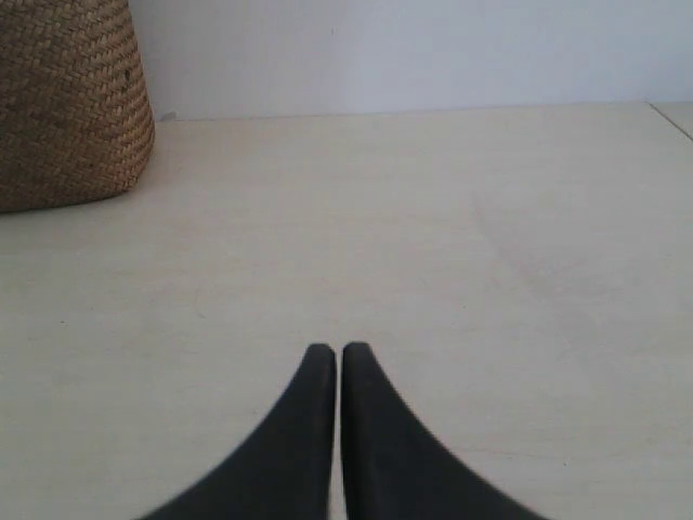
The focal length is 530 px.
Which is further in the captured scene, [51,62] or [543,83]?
[543,83]

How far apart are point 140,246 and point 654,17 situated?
1.916ft

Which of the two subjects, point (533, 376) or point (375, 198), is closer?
point (533, 376)

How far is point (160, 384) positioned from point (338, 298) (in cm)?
13.1

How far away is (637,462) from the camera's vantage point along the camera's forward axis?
275mm

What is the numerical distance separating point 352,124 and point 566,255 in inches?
12.24

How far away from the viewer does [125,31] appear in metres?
0.488

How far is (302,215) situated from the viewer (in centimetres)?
48.0

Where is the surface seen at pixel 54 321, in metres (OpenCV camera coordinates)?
(-0.205, 0.063, 0.382)

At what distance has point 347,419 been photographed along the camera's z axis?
9.4cm

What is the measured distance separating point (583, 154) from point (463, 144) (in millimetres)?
119

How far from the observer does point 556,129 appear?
0.596 metres

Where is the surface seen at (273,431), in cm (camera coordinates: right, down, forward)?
(-1.0, 2.9, 7.9)

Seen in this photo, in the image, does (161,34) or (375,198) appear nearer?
(375,198)

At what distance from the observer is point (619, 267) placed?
401 mm

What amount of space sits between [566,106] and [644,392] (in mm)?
424

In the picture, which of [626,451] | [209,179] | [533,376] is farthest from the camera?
[209,179]

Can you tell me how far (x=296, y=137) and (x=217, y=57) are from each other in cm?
12.7

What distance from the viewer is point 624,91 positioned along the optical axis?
2.109 ft

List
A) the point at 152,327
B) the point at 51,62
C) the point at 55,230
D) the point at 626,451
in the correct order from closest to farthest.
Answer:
the point at 626,451
the point at 152,327
the point at 51,62
the point at 55,230

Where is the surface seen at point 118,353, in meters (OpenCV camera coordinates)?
(-0.149, 0.080, 0.354)

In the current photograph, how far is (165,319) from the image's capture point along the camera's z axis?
37.8 centimetres

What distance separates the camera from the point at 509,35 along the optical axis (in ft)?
1.968
